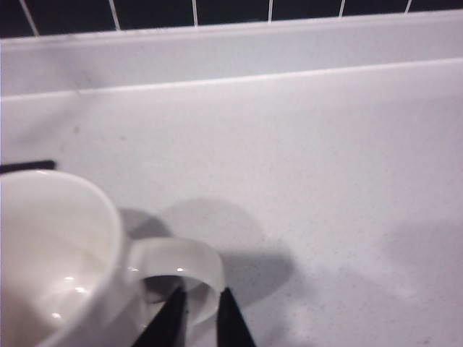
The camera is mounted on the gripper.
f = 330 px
Operator: What's the fingertip-to-target distance if the target is the mug located at (58, 254) in cm?
Robot: 12.0
